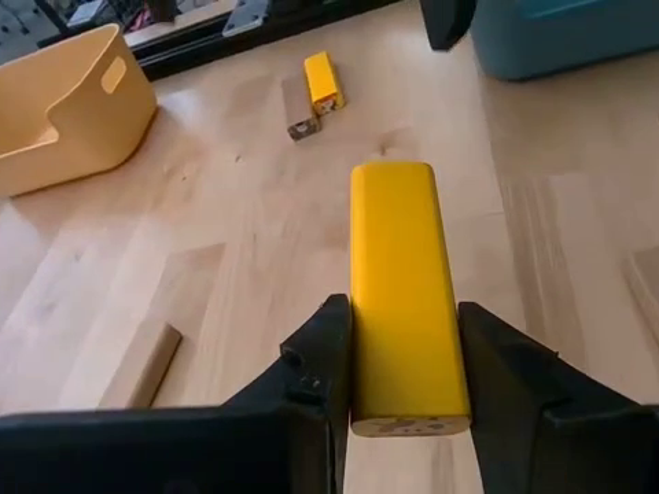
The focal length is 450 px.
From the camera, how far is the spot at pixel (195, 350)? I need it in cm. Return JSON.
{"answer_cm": 27.2}
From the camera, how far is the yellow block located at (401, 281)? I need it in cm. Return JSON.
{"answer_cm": 10.5}
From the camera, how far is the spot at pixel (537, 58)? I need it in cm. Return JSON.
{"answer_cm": 28.0}
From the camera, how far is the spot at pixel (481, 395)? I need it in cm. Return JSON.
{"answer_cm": 8.6}
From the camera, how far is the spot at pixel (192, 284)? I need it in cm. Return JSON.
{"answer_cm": 31.0}
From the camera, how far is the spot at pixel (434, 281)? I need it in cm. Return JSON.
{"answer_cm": 10.4}
